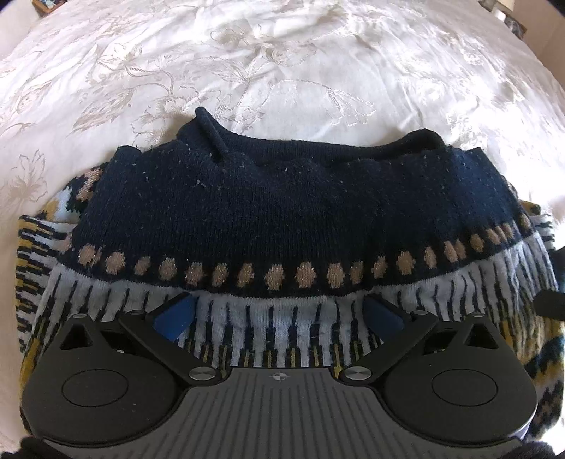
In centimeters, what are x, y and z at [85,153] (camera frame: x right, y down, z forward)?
(-14.1, -5.5, 14.0)

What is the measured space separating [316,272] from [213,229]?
0.164 feet

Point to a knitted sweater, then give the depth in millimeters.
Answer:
(282, 204), 122 millimeters

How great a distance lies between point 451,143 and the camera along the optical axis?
0.175 metres

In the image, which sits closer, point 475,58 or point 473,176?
point 473,176

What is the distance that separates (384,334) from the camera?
95mm

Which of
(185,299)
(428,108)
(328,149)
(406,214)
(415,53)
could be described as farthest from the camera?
(415,53)

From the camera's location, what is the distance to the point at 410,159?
15.2 centimetres

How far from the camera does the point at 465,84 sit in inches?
8.69

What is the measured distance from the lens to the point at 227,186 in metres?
0.123

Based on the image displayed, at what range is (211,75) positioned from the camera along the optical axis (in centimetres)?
18.0

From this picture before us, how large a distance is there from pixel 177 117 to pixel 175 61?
8.7 cm

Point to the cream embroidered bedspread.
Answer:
[282, 71]

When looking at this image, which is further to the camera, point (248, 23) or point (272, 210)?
point (248, 23)

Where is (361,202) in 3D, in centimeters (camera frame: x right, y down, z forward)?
(3.9, -1.4, 12.7)

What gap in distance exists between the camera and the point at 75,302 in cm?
9.9

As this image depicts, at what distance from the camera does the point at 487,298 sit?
11.8 cm

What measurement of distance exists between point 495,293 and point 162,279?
0.185 metres

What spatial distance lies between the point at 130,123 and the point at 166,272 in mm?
119
